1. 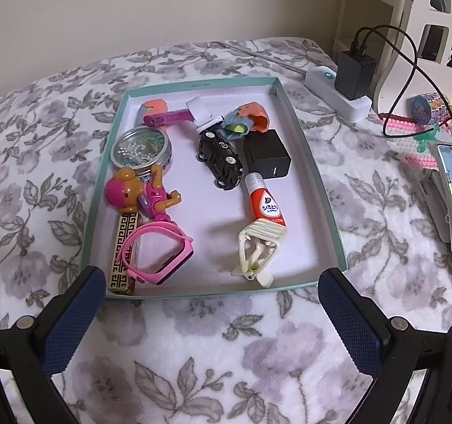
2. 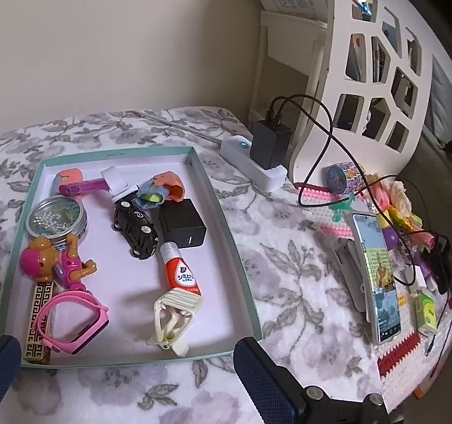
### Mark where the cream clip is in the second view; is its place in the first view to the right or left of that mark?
right

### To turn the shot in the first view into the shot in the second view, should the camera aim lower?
no

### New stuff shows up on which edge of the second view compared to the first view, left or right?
right

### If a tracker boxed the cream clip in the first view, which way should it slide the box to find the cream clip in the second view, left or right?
left

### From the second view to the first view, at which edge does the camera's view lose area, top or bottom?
top

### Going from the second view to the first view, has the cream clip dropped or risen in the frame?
risen

